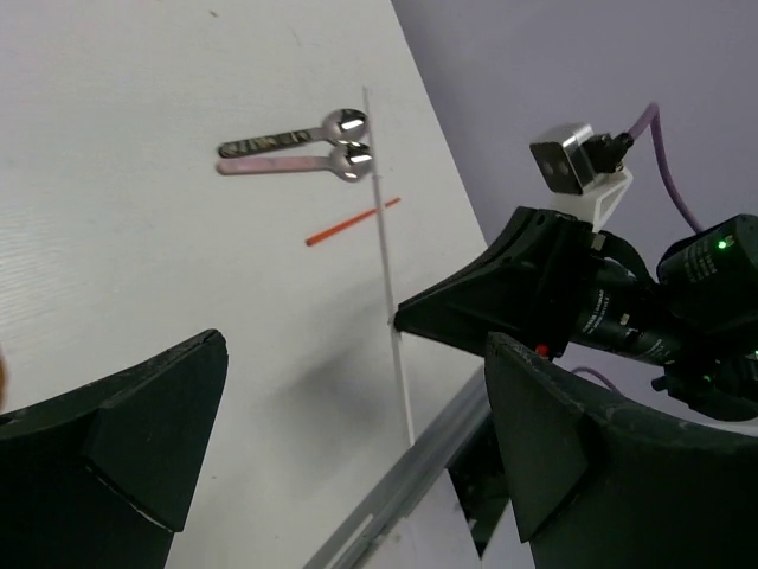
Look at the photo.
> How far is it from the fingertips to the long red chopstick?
Around 32.7 cm, I'd say.
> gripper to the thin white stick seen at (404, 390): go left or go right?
Pretty sure it's right.
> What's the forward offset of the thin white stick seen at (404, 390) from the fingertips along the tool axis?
15.0 cm.
